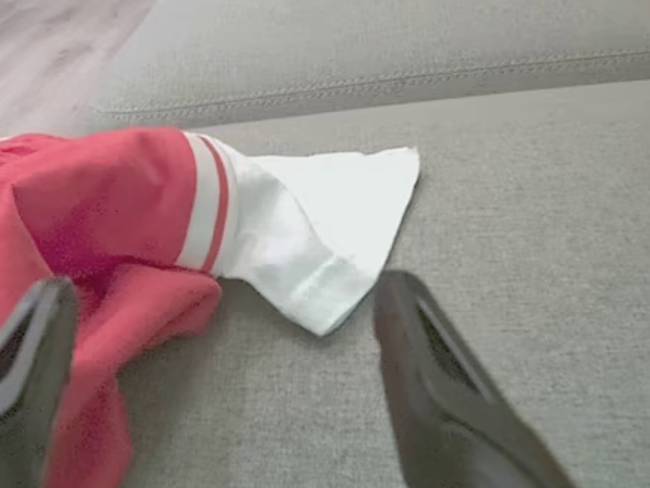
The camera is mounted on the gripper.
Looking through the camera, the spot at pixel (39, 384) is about 3 in away.
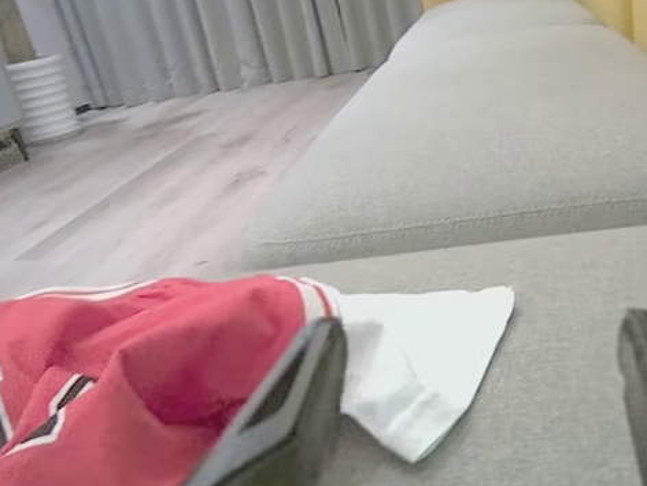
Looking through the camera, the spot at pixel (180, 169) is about 98 in away.
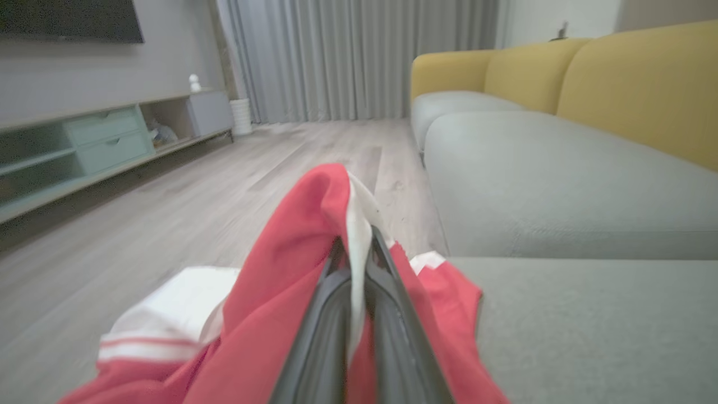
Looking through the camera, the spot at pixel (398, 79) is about 128 in away.
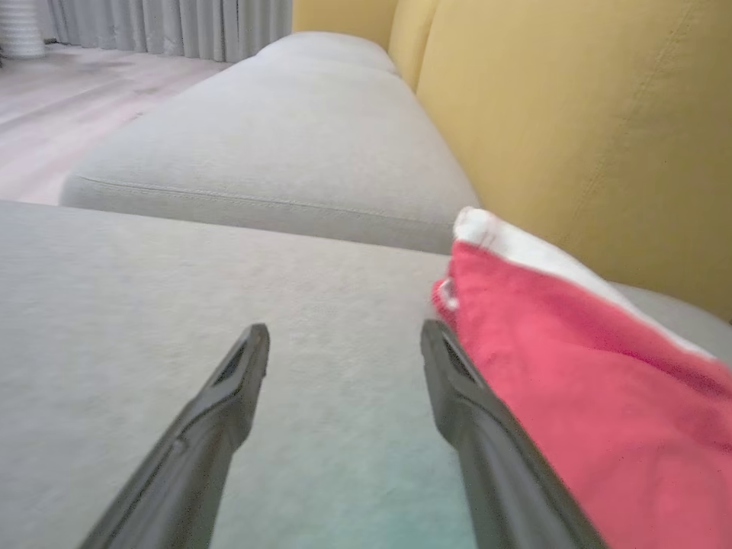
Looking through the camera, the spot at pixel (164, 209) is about 17 in away.
